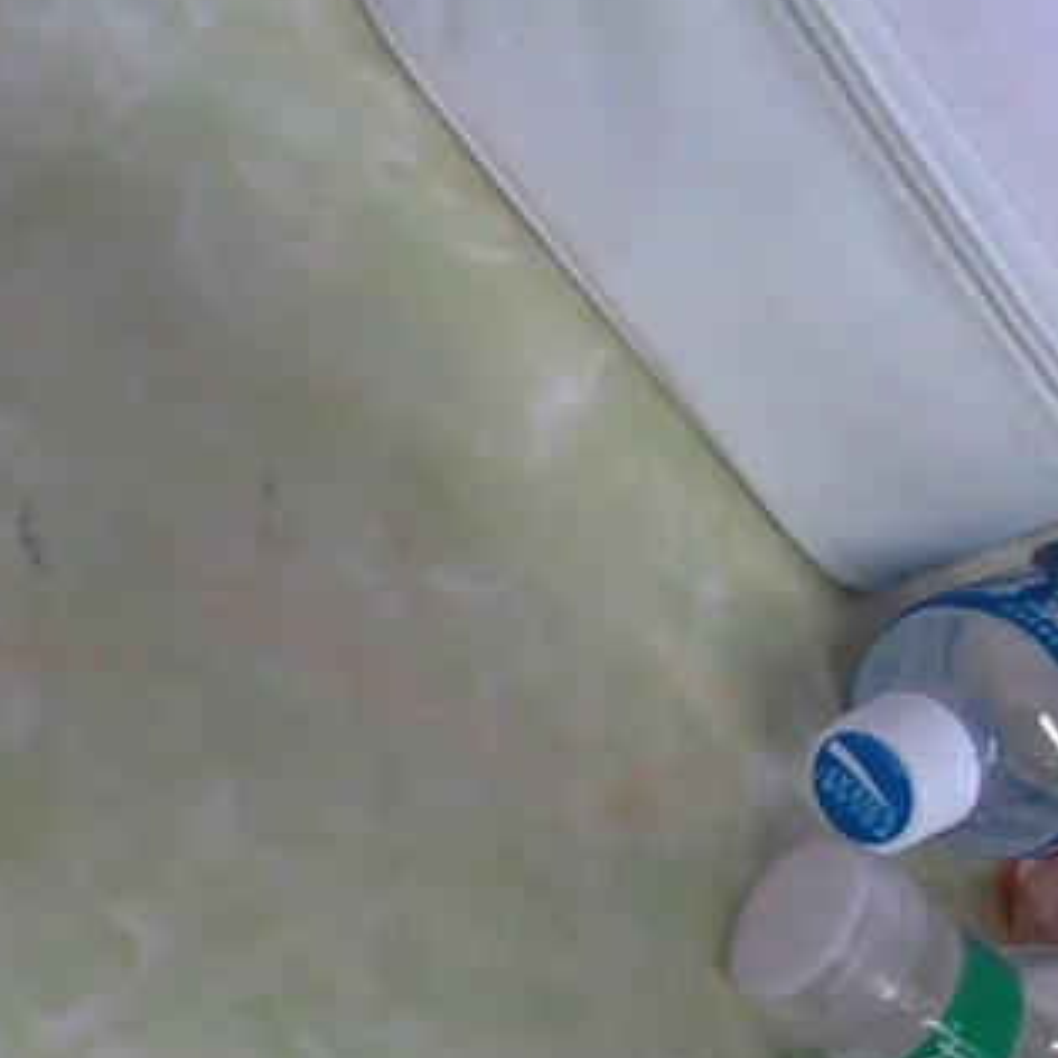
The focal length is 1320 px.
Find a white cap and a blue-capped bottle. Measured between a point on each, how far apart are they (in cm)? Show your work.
White cap: pixel (895, 770), depth ≈ 26.6 cm
Blue-capped bottle: pixel (1019, 703), depth ≈ 28.3 cm
Offset across the image ≈ 3.4 cm
Depth offset = 28.3 − 26.6 = 1.7 cm
Total distance = √(offset across the image² + depth offset²) = √(3.4² + 1.7²) = 3.8 cm
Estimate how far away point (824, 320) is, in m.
0.279
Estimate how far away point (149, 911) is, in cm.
20.8
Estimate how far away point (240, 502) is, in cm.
23.7
